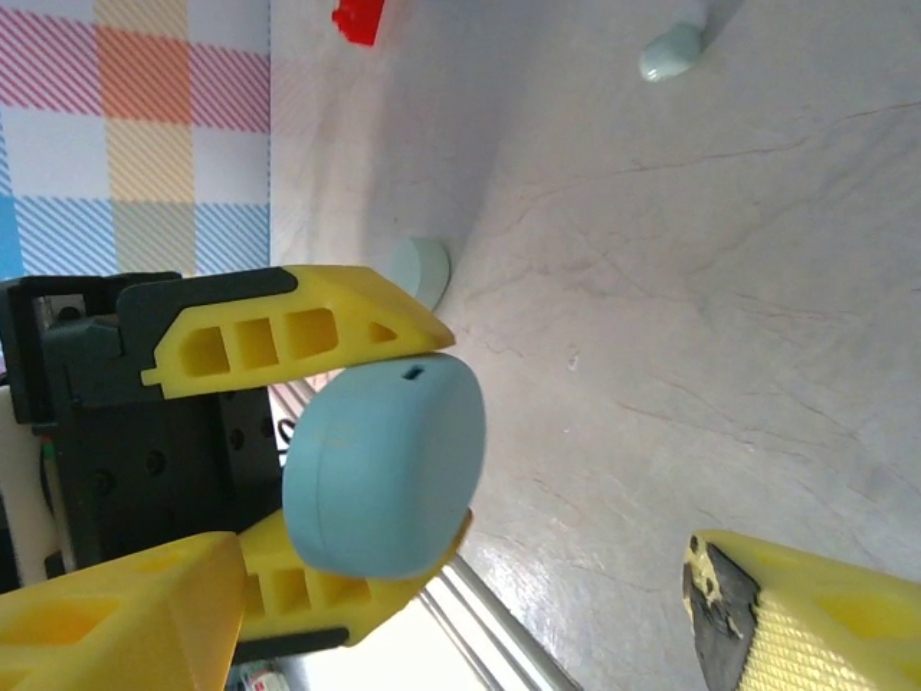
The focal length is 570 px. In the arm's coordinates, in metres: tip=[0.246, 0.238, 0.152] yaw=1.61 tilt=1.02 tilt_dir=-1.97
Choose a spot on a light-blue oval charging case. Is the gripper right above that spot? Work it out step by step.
Light-blue oval charging case: at (389, 445)
Going straight down, the gripper lands at: (847, 433)
Error right in the picture ~ -0.017 m
Error up in the picture ~ 0.016 m (as if seen from straight overhead; perspective puts the point's pixel below the landing spot)
Picture right, in the arm's axes = (cos(yaw), sin(yaw)) = (cos(1.61), sin(1.61)) = (-0.039, 0.999)
Picture up, in the arm's axes = (-sin(yaw), cos(yaw)) = (-0.999, -0.039)
Move = error right * picture right + error up * picture up = -0.017 * (-0.039, 0.999) + 0.016 * (-0.999, -0.039) = (-0.015, -0.018) m
Target = tip + move = (0.246, 0.238) + (-0.015, -0.018) = (0.231, 0.220) m
Length of the move = sqrt((-0.015)**2 + (-0.018)**2) = 0.023 m
Lined up (within 0.02 m)? 0.023 >= 0.02, so no
